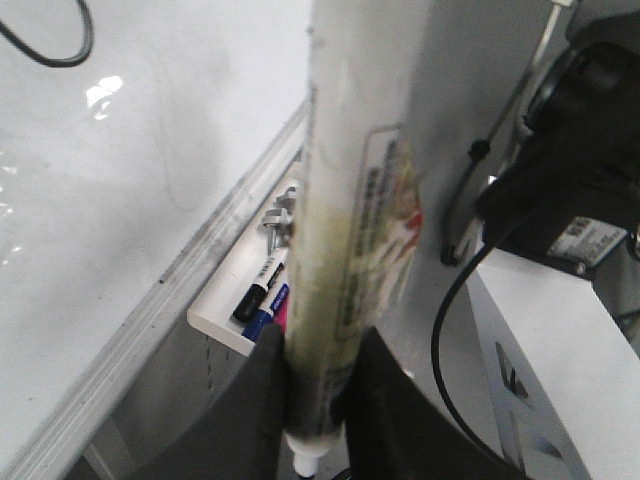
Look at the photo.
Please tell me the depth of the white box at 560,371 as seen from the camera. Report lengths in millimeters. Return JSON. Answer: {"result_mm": 400}
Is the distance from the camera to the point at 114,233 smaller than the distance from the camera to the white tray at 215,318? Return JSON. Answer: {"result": true}
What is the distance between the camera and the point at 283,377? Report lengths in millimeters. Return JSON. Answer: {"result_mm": 91}
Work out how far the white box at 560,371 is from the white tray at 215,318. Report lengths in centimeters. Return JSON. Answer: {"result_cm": 28.3}
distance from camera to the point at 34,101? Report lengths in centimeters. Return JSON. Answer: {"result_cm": 20.0}
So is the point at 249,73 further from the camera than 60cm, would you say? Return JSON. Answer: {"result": false}
